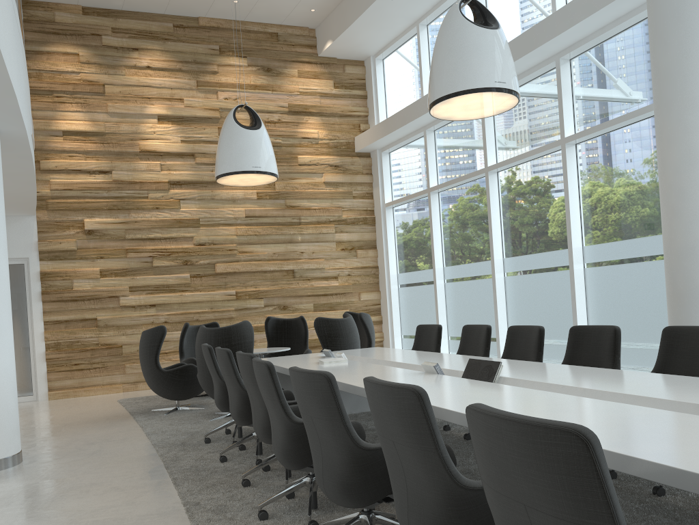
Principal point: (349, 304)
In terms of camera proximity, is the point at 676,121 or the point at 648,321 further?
the point at 648,321

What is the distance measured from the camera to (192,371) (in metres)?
7.71

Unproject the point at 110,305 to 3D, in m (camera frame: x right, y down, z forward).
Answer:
(-4.14, 0.02, 10.51)

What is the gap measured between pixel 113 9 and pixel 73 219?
12.4 ft

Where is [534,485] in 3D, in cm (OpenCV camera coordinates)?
(43, 42, 142)

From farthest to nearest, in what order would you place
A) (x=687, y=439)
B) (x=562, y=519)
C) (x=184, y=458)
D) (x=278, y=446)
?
1. (x=184, y=458)
2. (x=278, y=446)
3. (x=687, y=439)
4. (x=562, y=519)

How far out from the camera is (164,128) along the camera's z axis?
1086 cm

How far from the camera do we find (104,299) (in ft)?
34.3

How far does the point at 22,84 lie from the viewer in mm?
5655

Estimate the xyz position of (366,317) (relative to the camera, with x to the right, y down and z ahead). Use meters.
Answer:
(0.24, 0.19, 8.79)

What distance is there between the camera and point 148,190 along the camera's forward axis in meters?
10.7

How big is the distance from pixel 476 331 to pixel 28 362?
25.7 ft

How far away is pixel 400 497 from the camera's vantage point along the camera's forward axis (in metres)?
2.34

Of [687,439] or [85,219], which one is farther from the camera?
[85,219]

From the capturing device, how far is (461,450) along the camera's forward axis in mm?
4949

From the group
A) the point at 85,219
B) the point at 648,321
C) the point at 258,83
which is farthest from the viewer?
the point at 258,83

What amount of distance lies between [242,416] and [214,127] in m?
7.65

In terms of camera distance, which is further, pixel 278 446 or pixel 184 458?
pixel 184 458

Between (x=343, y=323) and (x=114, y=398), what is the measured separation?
4.55 meters

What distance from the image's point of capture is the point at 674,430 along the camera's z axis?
84.5 inches

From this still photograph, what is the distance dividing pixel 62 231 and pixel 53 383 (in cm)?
256

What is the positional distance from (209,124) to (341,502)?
31.8 ft

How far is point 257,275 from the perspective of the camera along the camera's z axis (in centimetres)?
1140
